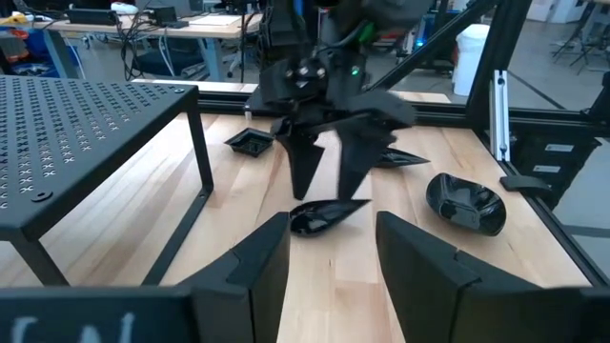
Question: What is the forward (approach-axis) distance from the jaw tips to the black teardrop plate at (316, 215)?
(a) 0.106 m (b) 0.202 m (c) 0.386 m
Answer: b

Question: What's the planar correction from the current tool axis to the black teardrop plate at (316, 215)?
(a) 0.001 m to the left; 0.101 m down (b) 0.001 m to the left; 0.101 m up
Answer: a

